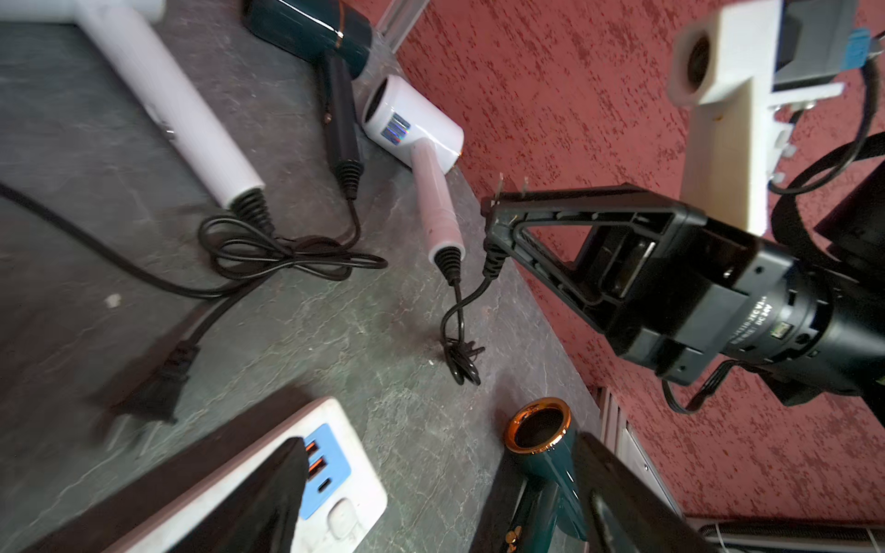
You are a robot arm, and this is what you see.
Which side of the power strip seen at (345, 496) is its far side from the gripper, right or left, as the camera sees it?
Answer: left
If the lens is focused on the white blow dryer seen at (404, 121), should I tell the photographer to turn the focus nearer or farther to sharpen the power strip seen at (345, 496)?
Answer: nearer
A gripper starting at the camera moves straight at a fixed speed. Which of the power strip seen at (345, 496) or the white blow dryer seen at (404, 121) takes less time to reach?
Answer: the power strip
